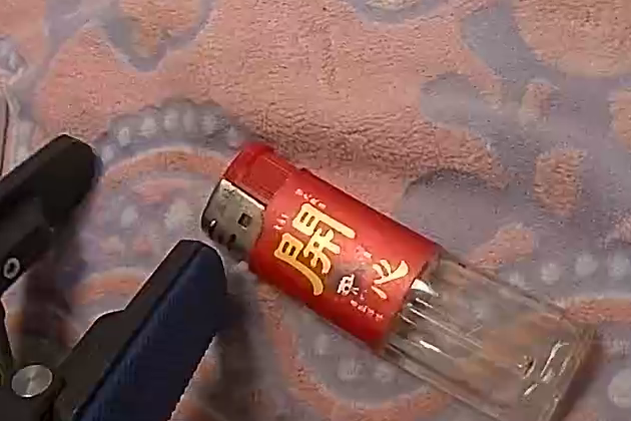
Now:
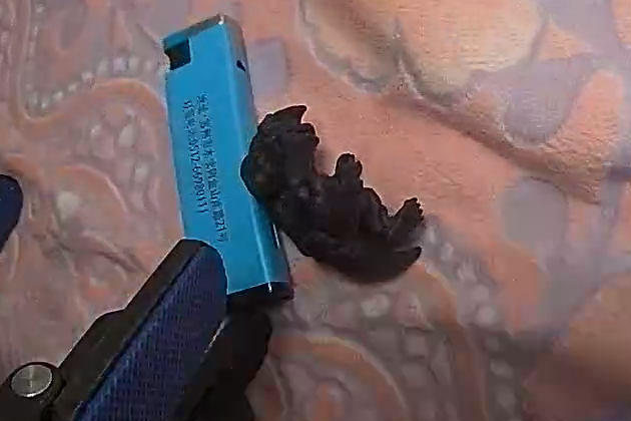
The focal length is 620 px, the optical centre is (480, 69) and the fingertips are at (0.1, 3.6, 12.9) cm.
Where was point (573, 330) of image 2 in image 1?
[50, 72]
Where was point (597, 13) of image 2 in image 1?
out of view
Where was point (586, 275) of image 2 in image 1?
[74, 33]
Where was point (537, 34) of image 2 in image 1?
out of view
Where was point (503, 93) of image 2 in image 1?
out of view
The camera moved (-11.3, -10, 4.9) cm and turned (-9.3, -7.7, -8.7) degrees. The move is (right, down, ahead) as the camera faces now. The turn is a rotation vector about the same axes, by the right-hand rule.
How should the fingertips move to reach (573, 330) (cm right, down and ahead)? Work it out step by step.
In image 1: (50, 72)
Lens distortion: too large to triangulate
Depth ≈ 11.7 cm
Right of the camera ≈ 1.9 cm
Down from the camera ≈ 5.3 cm
From the fingertips = (right, down, depth) - fingertips = (1.9, 5.3, 11.7) - (0.1, 3.6, 12.9) = (1.8, 1.7, -1.2) cm
Between the fingers? maybe
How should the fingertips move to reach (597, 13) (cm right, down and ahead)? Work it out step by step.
In image 1: out of view, so can't triangulate
Depth ≈ 12.8 cm
Right of the camera = (x - centre x) × depth / focal length = (597 - 480) × 12.8 / 620 = 2.4 cm
Down from the camera = (y - centre y) × depth / focal length = (13 - 69) × 12.8 / 620 = -1.2 cm
From the fingertips = (right, down, depth) - fingertips = (2.4, -1.2, 12.8) - (0.1, 3.6, 12.9) = (2.3, -4.8, -0.1) cm
Between the fingers? no
